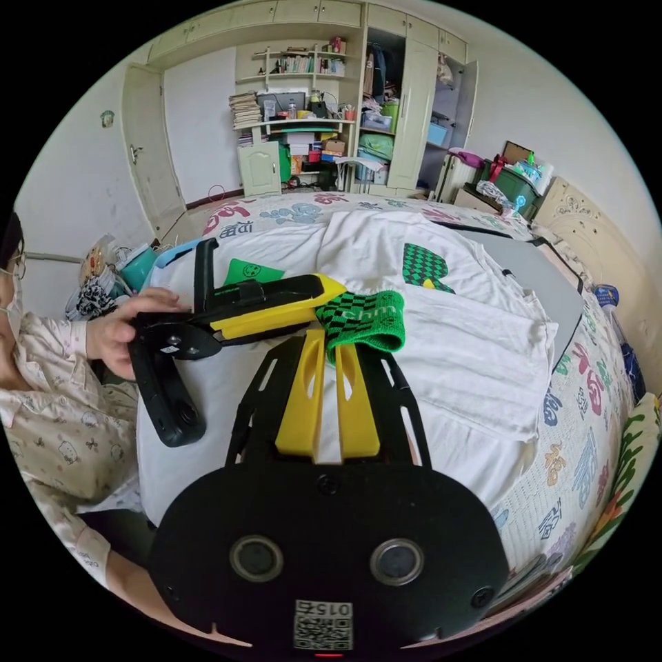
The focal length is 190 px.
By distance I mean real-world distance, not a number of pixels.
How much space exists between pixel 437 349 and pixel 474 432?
0.134 m

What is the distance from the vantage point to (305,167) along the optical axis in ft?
7.671

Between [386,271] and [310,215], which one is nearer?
[386,271]

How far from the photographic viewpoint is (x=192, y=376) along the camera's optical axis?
0.800 feet

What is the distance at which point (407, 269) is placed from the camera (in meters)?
0.401

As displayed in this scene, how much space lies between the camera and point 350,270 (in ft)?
1.206

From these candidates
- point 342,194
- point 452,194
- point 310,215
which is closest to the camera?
point 310,215

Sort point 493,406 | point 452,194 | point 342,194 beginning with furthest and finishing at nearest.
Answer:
point 452,194 → point 342,194 → point 493,406

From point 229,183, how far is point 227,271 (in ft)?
11.239

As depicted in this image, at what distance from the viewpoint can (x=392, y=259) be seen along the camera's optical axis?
40.4 cm

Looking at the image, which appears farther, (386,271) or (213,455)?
(386,271)

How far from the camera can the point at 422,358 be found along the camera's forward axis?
26.4 centimetres

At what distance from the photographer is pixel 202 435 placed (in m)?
0.192

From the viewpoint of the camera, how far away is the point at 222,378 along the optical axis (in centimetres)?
24.6

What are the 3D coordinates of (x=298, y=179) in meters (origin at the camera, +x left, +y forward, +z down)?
(0.529, 2.605, -2.555)

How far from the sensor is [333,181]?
2.167 meters

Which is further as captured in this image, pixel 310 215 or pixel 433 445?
pixel 310 215

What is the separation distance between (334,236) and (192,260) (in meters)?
0.382

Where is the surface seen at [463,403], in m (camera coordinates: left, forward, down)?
(-0.187, 0.224, 0.098)

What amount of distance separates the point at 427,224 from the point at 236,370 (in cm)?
70.5

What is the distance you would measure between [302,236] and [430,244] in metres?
0.364

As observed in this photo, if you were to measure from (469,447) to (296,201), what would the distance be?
0.927 m

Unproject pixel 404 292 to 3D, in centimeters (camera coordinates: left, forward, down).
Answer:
(-13.6, 33.5, -7.5)
